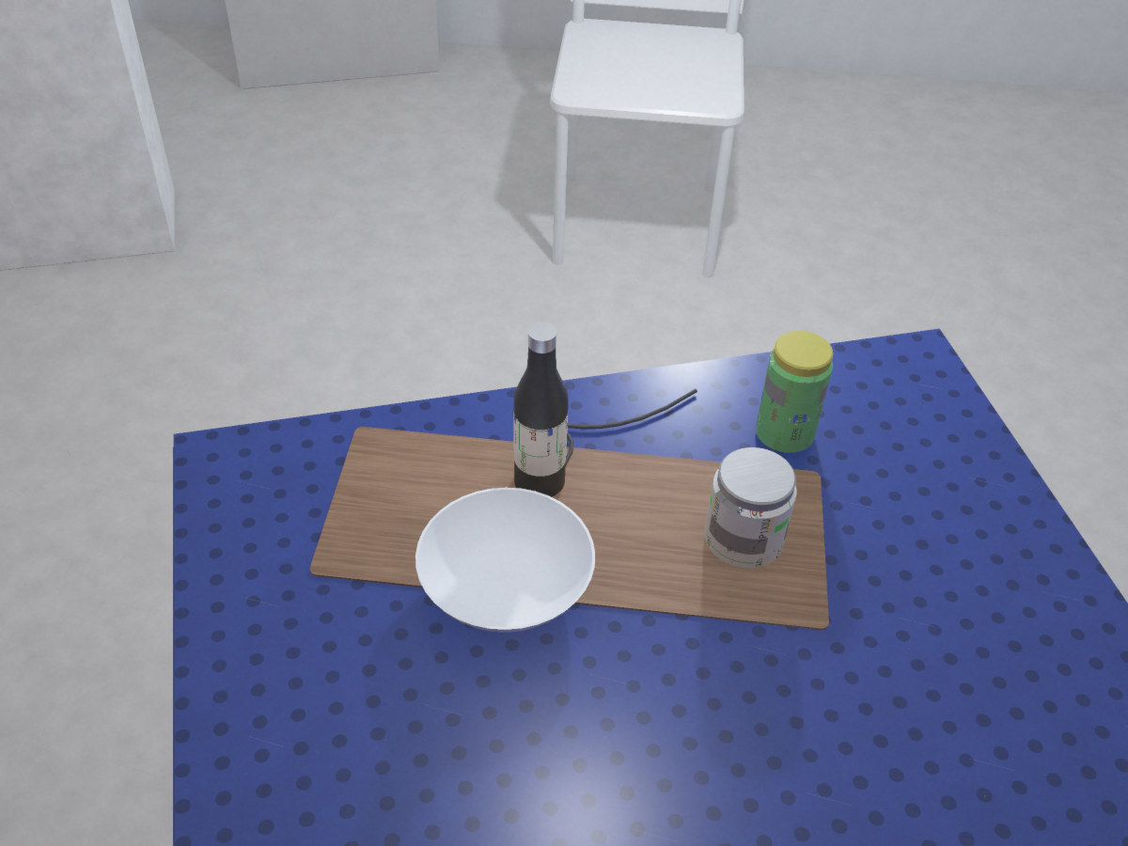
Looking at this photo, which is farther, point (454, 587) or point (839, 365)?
point (839, 365)

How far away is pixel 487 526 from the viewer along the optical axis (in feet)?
4.329

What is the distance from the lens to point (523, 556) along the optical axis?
1.311m

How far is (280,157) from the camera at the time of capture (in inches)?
130.06

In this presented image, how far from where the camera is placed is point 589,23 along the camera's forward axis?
293.5cm

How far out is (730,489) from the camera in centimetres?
124.6

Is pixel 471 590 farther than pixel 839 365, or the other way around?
pixel 839 365

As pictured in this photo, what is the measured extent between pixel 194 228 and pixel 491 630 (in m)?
2.185

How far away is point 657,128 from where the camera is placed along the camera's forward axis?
346.5 centimetres

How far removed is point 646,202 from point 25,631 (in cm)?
186.1

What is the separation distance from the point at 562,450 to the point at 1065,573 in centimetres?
57.9

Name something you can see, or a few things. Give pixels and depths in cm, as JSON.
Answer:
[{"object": "bottle", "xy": [540, 416], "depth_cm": 127.9}, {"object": "jar", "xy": [750, 508], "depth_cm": 124.1}]

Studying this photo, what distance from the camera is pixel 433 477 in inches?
54.89

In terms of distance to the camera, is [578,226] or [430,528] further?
[578,226]

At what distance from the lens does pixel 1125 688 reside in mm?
1220

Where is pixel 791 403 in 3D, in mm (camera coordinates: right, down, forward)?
(264, -22, 1378)

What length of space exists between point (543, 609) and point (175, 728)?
1.263ft

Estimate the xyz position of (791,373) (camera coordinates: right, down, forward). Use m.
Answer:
(0.259, -0.056, 1.352)
